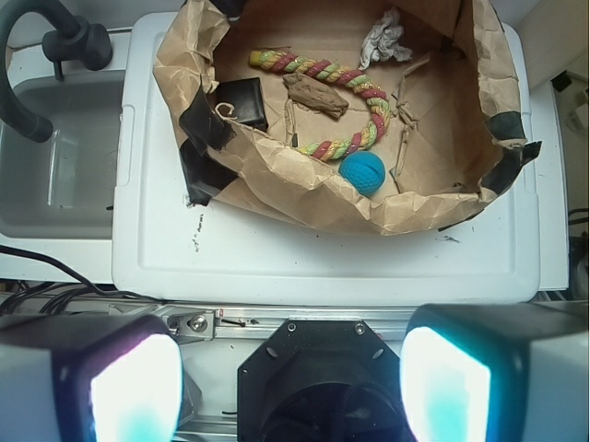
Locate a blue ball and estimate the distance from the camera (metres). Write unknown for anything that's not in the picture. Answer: (362,172), 0.260 m
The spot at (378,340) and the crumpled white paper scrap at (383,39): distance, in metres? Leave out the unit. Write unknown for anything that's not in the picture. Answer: 0.267
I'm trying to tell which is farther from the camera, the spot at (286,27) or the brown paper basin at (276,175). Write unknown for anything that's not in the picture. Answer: spot at (286,27)
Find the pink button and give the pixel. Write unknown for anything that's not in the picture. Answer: unknown
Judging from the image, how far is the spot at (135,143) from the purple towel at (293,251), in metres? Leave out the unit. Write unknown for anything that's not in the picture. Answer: unknown
